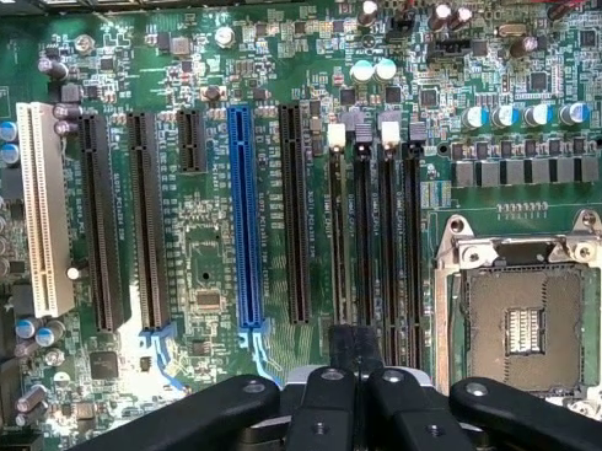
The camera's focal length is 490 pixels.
From the viewpoint of this photo, the point at [38, 94] is 20.3 cm away.
Seen from the camera, the point at [514, 94] lies at a depth of 19.8 cm.
Along the camera's viewing axis, the square silver chip socket at [525, 316] is 20.7 cm out.
From the viewpoint of this photo, the point at [414, 132] is 18.6 cm away.
The distance between the lens and the point at [552, 424] is 9.2 cm.
The estimated depth of the point at [398, 245] from the camera is 20.4 cm.
The straight-line distance between the point at [398, 245] and the square silver chip socket at [525, 316] is 6.4 cm.
The point at [549, 242] and the point at [414, 132] sit about 7.7 cm from each other.
